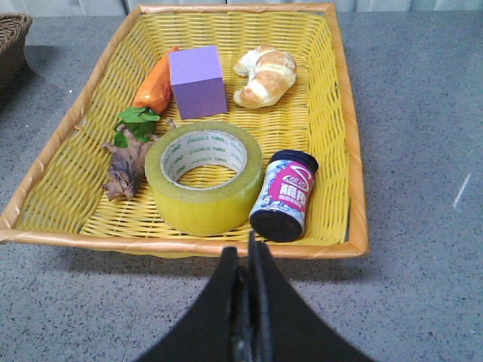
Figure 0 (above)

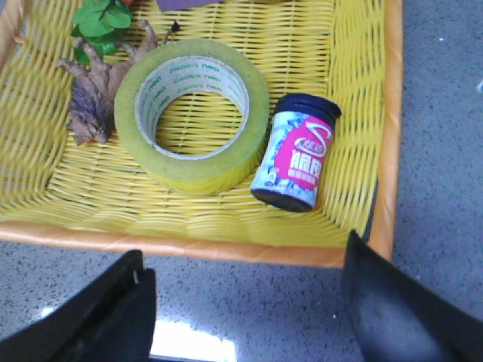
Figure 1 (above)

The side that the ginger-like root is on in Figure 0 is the left.
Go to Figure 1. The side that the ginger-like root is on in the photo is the left.
